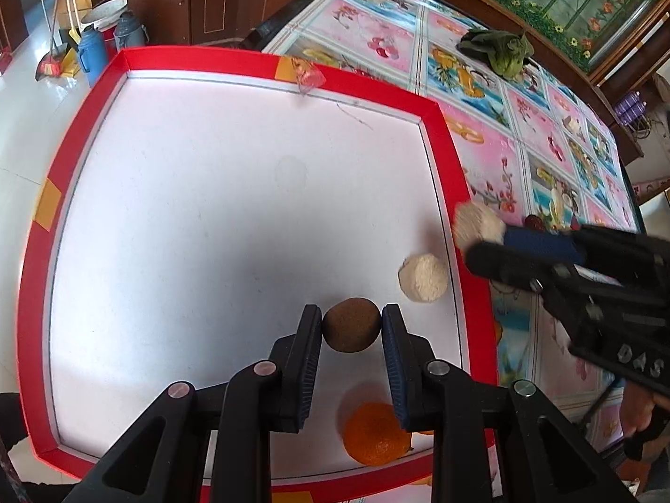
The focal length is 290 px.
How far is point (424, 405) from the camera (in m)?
0.067
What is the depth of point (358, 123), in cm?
21.1
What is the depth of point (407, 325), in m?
0.164
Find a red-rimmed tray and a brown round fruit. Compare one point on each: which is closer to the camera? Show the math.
Red-rimmed tray: pixel (290, 62), depth ≈ 17.6 cm
Brown round fruit: pixel (352, 326), depth ≈ 11.2 cm
Comparison: 11.2 < 17.6
Closer: brown round fruit
